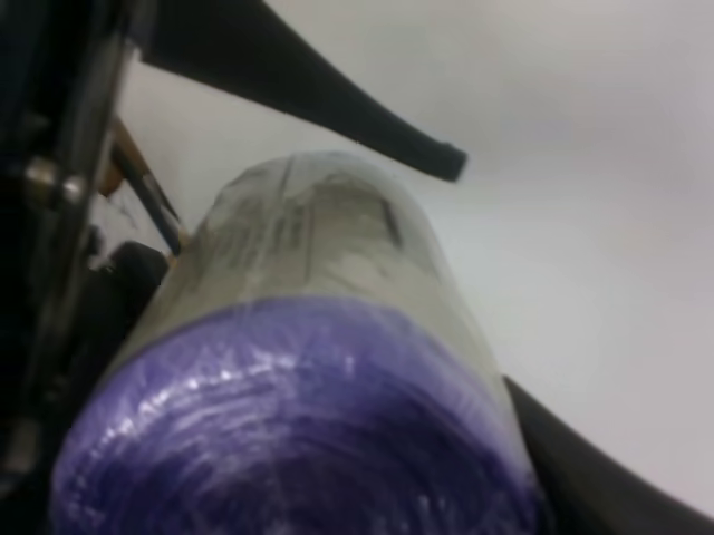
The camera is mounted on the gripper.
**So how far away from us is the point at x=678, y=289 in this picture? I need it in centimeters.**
Depth: 33.6 cm.

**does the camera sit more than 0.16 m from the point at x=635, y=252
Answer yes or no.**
Yes

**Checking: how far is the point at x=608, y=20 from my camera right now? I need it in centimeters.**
I'd estimate 31.3 cm.

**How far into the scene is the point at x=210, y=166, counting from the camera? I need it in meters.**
The depth is 0.387 m.

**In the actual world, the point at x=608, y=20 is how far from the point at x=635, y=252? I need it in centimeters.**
That's roughly 11.0 cm.

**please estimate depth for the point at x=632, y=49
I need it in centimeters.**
It's roughly 31.3 cm from the lens.

